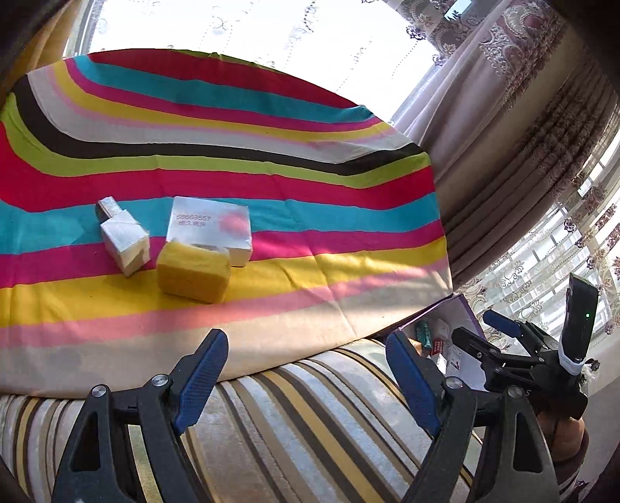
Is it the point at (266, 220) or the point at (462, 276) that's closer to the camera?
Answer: The point at (266, 220).
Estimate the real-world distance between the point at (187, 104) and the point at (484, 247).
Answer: 117.4 cm.
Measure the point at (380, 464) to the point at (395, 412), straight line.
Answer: 5.0 cm.
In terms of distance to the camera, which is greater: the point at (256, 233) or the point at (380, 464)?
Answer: The point at (256, 233).
